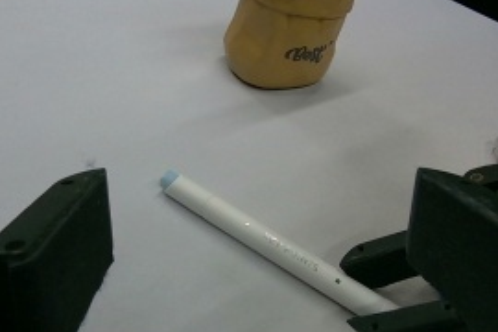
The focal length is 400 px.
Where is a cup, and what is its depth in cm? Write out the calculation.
Location: (288, 28)
Opposite edges: (238, 1), (339, 30)
Apparent span = √((339 − 238)² + (30 − 1)²) = 105 px
Physical span ≈ 7.4 cm
Depth = focal length × physical span / apparent span = 400 × 7.4 / 105 = 28.2 cm
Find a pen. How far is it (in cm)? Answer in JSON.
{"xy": [253, 233], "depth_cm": 18.8}
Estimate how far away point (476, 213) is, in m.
0.08
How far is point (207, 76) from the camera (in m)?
0.30
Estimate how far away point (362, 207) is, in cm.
22.7
